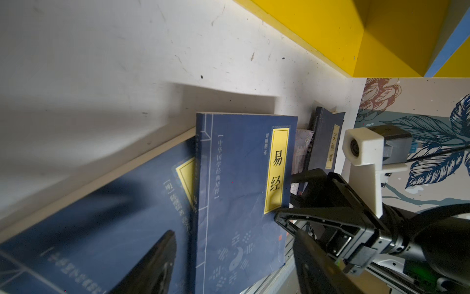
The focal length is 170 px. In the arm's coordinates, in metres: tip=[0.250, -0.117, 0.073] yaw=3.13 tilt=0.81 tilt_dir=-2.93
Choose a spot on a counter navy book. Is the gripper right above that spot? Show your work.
Counter navy book: pixel (243, 144)
Where the gripper would land: (185, 200)
Error right in the image ≈ 0.053 m
Error up in the image ≈ 0.033 m
Image right, in the arm's axes = (cos(yaw), sin(yaw)) = (cos(3.13), sin(3.13)) = (-1.000, 0.012)
Image up, in the arm's axes = (-sin(yaw), cos(yaw)) = (-0.012, -1.000)
Move = error right × image right + error up × image up = 0.053 × (-1.000, 0.012) + 0.033 × (-0.012, -1.000) = (-0.053, -0.032) m
New position = tip + move = (0.250, -0.117) + (-0.053, -0.032) = (0.197, -0.149) m
Length of the move = √((-0.053)² + (-0.032)²) = 0.062 m
Lined up (within 0.02 m)? 0.062 ≥ 0.02, so no
